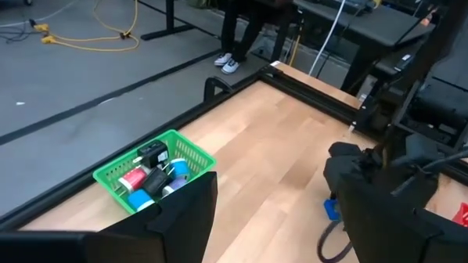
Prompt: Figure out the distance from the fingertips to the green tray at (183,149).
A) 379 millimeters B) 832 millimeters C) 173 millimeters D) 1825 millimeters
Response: A

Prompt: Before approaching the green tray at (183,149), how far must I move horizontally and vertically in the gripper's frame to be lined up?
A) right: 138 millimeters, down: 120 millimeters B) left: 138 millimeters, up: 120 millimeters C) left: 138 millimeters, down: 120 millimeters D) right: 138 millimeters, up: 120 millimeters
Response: C

